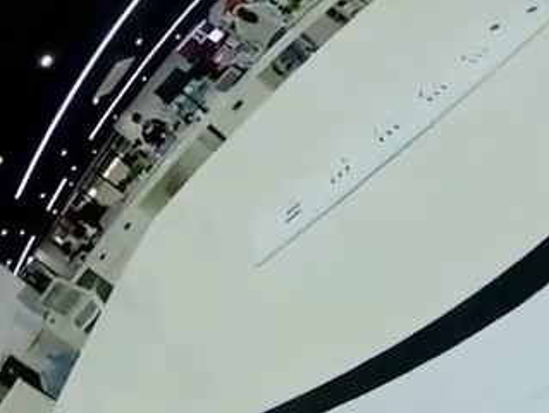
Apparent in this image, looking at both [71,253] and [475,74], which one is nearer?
[475,74]

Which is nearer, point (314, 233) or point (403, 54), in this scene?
point (314, 233)

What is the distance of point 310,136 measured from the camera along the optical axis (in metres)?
0.35

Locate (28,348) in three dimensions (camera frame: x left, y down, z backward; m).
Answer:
(2.758, 1.542, -3.192)

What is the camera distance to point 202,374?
18.7cm

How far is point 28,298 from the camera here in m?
3.02

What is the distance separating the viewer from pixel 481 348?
0.257ft

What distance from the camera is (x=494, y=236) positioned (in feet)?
0.36

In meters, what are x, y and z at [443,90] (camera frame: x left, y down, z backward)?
(-0.108, -0.076, -0.206)

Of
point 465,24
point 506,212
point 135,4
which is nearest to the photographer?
point 506,212

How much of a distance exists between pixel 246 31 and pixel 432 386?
4.48 m

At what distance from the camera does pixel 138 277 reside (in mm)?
541

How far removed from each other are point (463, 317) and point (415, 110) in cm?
15.5

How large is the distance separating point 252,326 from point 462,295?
118 millimetres

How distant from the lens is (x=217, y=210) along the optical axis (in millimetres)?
428

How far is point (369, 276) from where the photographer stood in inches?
5.82

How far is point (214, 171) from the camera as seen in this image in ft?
2.15

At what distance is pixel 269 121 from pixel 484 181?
46.8 centimetres

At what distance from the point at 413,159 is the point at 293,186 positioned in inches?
4.82

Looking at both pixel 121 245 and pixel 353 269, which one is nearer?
pixel 353 269

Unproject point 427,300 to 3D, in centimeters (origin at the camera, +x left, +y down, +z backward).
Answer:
(-5.3, 2.9, -11.4)

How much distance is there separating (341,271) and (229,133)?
206.2 centimetres

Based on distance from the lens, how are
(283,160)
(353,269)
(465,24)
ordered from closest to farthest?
(353,269)
(465,24)
(283,160)
